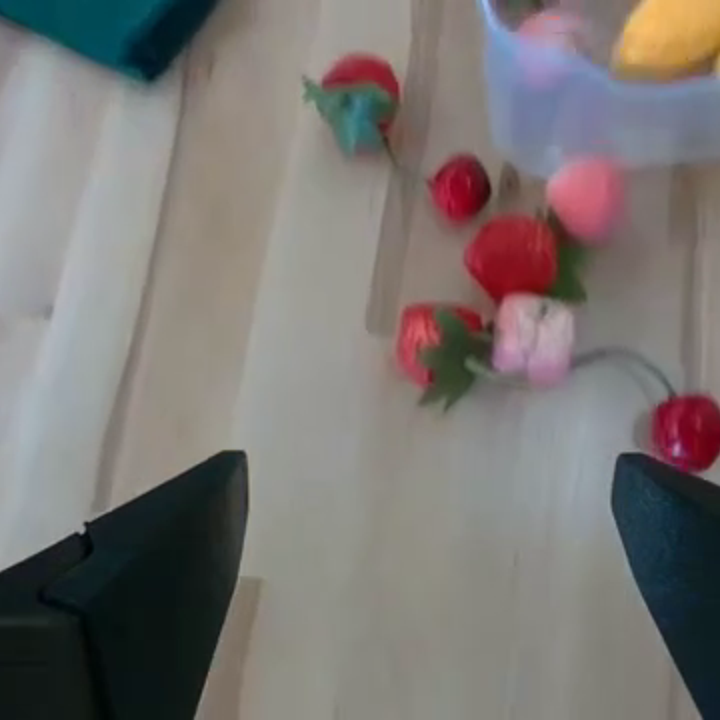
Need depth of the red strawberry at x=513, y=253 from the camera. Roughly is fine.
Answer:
222 millimetres
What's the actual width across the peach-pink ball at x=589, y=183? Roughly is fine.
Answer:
27 millimetres
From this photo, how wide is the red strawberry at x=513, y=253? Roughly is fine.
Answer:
32 millimetres
